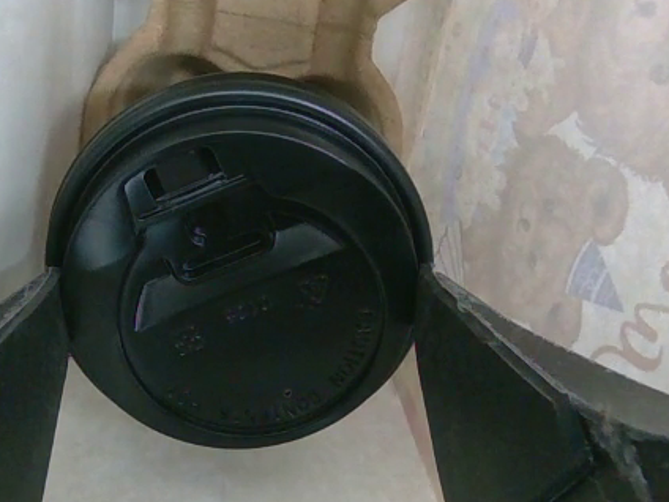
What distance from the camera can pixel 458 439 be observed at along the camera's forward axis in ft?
0.40

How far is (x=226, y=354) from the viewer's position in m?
0.15

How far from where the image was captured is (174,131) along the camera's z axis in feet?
0.43

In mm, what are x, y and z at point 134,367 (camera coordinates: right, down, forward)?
(-43, 25, 145)

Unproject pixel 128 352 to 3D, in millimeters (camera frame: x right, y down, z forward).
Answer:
(-44, 22, 144)

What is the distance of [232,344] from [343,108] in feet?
0.18

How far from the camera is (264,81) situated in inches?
5.44

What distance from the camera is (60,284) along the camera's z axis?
134 millimetres

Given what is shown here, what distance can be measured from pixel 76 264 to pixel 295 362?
0.05 metres

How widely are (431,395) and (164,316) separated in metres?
0.06

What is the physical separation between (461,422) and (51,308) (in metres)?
0.08

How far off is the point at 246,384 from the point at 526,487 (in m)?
0.07

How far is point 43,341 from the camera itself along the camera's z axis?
11.9 centimetres

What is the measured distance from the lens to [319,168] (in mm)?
137

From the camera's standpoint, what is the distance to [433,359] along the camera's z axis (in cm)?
13.6

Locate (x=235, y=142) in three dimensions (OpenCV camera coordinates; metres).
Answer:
(-0.020, -0.021, 0.131)

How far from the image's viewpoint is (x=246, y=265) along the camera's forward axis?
0.461 feet
